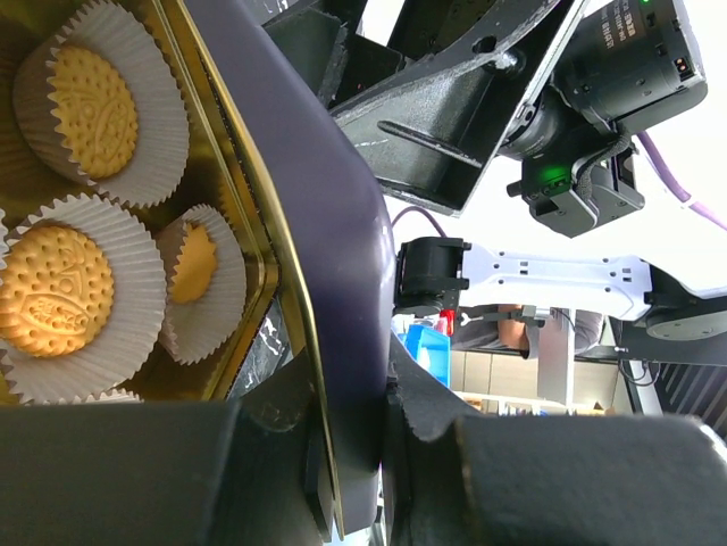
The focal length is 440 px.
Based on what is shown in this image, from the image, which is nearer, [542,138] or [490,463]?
[490,463]

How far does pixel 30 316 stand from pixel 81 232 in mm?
37

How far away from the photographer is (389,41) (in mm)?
231

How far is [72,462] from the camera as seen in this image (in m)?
0.03

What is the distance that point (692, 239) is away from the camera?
0.35m

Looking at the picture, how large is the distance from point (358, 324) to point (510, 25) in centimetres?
13.3

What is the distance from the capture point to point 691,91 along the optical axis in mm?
222

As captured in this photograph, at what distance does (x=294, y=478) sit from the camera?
0.200ft

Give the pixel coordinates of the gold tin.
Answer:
[244,228]

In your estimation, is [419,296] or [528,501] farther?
[419,296]

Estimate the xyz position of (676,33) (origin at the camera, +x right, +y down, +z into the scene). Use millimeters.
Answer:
(140, -109, 197)

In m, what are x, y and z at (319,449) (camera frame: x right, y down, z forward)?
(-0.009, 0.034, 0.087)

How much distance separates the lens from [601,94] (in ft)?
0.75

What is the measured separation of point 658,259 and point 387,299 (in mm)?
392

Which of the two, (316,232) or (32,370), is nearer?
(316,232)

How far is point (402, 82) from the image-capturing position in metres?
0.15

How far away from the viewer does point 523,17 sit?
15.1cm

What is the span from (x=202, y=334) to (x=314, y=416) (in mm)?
163
